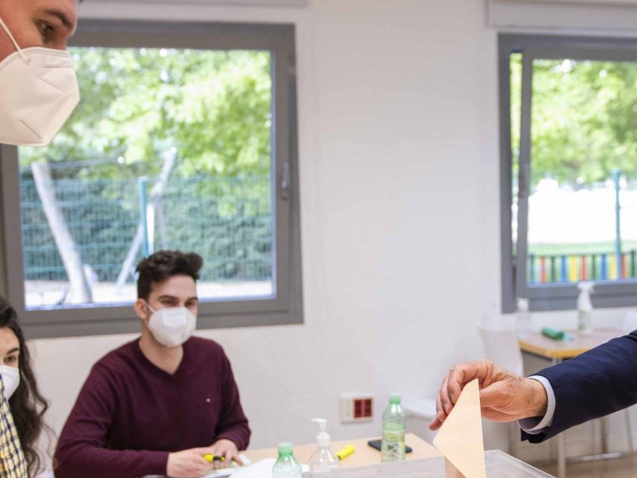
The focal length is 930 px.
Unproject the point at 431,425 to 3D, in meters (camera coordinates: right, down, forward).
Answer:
(0.16, 0.26, 1.28)

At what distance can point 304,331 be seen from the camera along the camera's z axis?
4.83 meters

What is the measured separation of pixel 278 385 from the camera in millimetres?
4797

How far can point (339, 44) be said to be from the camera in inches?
191

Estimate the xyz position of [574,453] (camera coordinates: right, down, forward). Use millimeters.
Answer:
(1463, 1218, 5135)

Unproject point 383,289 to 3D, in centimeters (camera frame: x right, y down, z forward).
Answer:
(35, 27, 494)

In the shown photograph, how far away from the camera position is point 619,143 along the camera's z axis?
17.8ft

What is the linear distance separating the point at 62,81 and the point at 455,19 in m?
4.03

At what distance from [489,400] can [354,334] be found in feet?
11.3

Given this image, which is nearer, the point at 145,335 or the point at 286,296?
the point at 145,335

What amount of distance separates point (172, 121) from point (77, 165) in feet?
1.67

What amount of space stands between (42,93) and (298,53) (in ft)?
12.0

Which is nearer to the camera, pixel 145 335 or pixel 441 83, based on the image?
pixel 145 335

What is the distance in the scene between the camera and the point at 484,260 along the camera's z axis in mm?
5118

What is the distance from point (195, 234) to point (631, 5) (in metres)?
2.74

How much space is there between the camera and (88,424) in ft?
9.09

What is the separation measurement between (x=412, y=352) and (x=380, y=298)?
0.35 metres

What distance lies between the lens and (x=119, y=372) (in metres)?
3.00

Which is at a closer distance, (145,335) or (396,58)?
(145,335)

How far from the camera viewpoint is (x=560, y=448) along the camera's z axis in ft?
14.8

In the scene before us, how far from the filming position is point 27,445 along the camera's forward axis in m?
2.43
